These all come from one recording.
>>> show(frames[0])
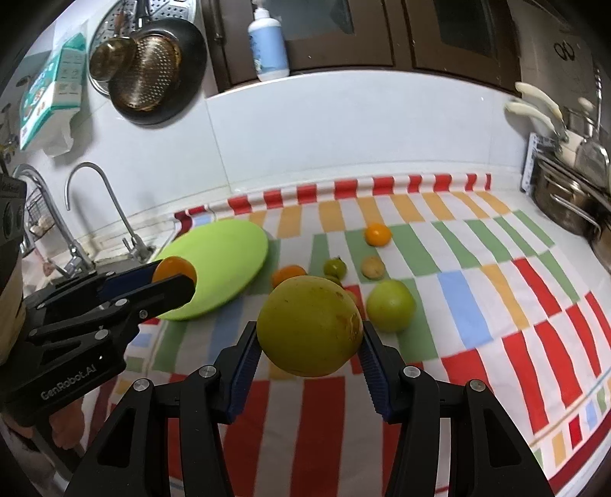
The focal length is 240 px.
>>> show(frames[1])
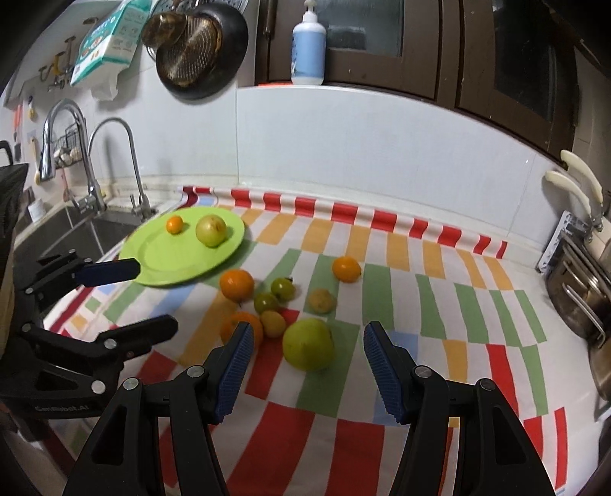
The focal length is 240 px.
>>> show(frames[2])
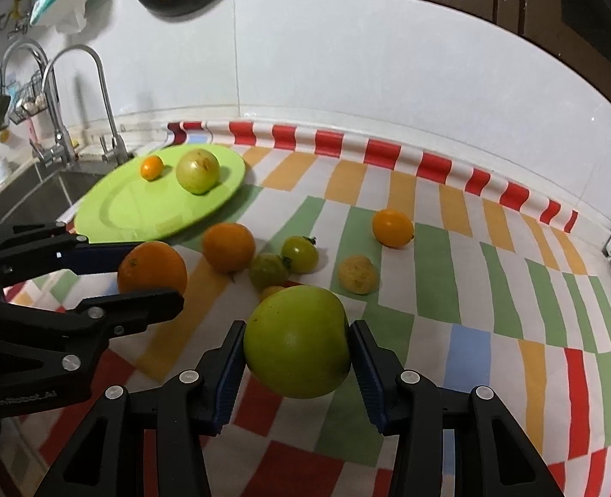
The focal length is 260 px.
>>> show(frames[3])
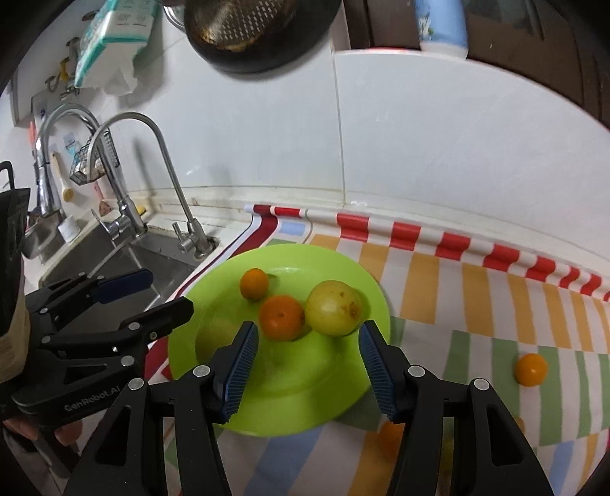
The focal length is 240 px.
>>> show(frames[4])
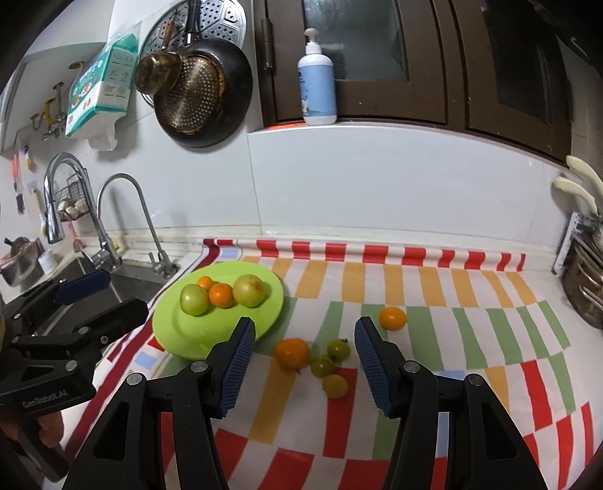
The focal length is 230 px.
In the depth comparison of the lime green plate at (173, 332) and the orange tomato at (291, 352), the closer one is the orange tomato.
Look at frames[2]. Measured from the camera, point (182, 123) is 383 millimetres away.
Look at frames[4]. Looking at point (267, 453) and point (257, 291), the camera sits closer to point (267, 453).
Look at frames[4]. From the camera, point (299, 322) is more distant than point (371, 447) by 157 millimetres.
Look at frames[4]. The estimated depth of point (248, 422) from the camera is 197 millimetres.
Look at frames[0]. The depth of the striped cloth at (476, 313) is 211 millimetres.
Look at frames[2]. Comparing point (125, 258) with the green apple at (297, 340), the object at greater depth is point (125, 258).
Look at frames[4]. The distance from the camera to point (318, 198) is 411 millimetres.
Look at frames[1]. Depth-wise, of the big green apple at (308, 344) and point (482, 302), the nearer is the big green apple at (308, 344).
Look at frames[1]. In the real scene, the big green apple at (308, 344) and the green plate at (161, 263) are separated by 264 millimetres, point to point.
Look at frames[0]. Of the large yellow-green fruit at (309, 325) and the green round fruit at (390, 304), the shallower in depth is the large yellow-green fruit.
